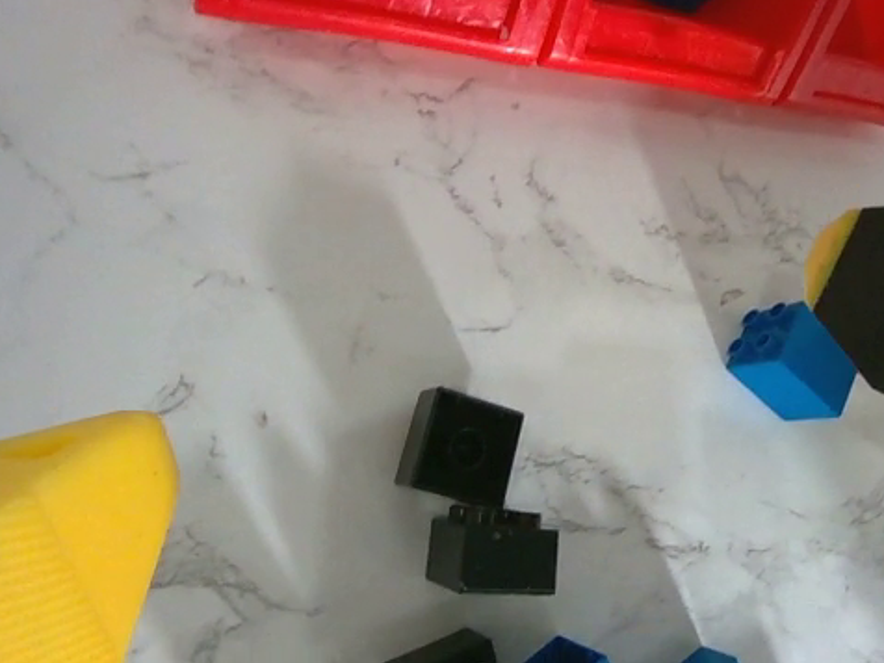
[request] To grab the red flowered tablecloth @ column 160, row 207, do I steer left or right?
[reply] This photo doesn't show any red flowered tablecloth.
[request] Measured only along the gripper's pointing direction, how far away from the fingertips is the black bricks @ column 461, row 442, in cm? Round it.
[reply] I'd say 10 cm.
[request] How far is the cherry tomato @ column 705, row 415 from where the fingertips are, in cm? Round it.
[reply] I can't find the cherry tomato in this picture.
